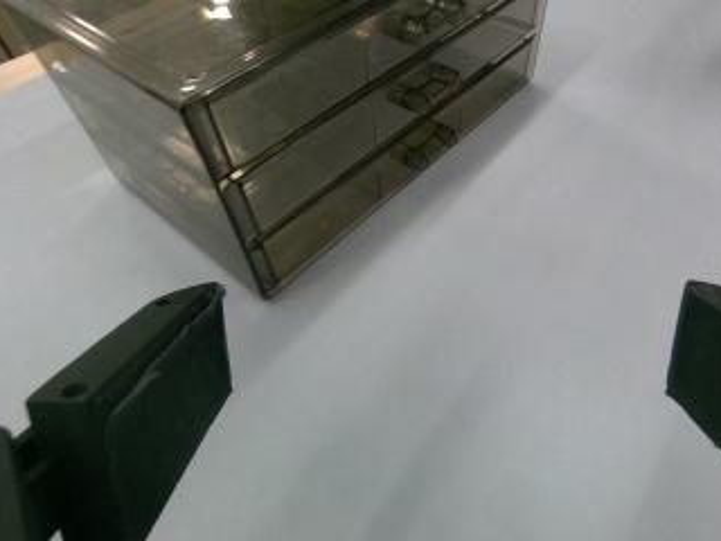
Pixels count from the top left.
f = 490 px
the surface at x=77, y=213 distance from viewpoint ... 28 cm
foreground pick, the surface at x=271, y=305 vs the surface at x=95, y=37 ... the surface at x=95, y=37
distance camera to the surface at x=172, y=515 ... 18 cm
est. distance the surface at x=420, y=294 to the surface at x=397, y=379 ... 4 cm
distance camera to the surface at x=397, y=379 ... 20 cm
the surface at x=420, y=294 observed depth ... 23 cm
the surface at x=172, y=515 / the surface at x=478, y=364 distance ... 13 cm
